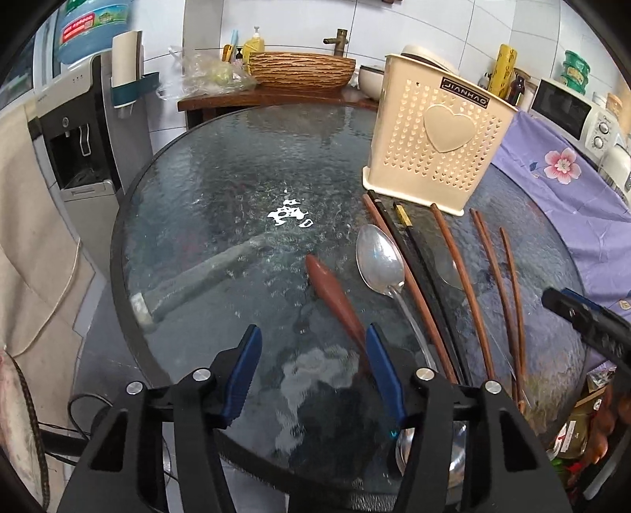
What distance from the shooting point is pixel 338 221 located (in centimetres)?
21.9

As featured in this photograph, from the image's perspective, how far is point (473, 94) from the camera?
0.479 feet

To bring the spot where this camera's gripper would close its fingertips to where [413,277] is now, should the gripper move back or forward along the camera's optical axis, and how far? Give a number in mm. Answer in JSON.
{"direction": "forward", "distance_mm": 48}

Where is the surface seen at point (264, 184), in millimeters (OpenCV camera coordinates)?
(-54, -87, 246)

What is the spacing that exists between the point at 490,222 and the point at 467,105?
0.584 feet

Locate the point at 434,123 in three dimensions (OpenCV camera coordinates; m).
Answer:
(0.115, -0.136, 0.182)

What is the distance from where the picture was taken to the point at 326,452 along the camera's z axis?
100 mm

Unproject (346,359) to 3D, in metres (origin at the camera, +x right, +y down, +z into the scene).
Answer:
(0.019, 0.056, 0.137)

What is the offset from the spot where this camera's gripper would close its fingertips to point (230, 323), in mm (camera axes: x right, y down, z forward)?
(-53, 2, 12)

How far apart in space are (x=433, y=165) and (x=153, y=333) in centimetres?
29.0

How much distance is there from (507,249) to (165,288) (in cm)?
35.3

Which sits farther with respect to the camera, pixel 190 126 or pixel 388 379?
pixel 190 126

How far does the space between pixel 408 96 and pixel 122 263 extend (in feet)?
0.958

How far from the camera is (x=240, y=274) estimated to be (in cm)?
16.8

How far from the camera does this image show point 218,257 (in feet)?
0.576

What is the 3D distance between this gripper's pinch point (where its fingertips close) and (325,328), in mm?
20

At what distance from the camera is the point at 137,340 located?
0.123m

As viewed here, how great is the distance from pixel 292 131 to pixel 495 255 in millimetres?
361

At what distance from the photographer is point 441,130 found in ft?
0.606

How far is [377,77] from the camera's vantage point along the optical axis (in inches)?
23.08

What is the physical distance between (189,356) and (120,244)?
137mm

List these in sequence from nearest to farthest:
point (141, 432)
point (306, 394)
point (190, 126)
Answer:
point (141, 432) < point (306, 394) < point (190, 126)

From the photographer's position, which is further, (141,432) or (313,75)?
(313,75)

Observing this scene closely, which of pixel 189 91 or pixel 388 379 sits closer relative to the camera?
pixel 388 379

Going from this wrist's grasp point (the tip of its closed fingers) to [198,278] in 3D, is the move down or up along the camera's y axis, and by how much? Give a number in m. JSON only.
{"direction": "up", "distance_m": 0.026}

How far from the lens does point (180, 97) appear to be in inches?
21.76

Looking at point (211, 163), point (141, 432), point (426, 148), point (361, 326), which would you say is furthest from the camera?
point (211, 163)
